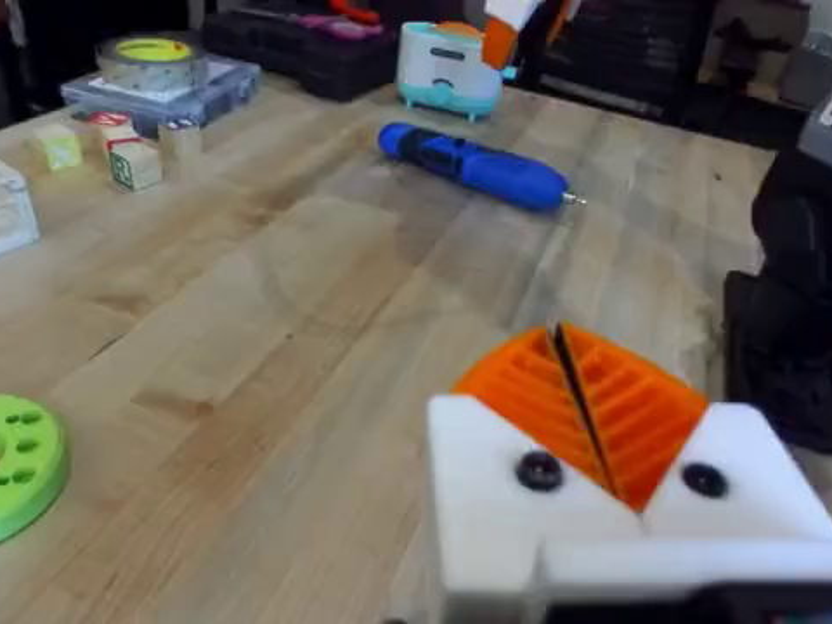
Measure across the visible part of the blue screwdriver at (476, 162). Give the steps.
Real size ≈ 4.2 cm
Edges: (468, 187), (482, 146)
Size in the image = √((482 − 468)² + (187 − 146)²) = 43 px
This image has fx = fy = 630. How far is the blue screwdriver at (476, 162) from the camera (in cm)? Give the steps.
Distance = focal length × real size ÷ size in the image = 630 × 4.2 ÷ 43 = 61.5 cm
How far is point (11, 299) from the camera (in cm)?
42.8
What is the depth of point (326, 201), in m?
0.591
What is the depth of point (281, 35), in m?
0.809
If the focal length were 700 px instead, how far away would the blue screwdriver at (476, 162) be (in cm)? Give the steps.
Distance = focal length × real size ÷ size in the image = 700 × 4.2 ÷ 43 = 68.4 cm
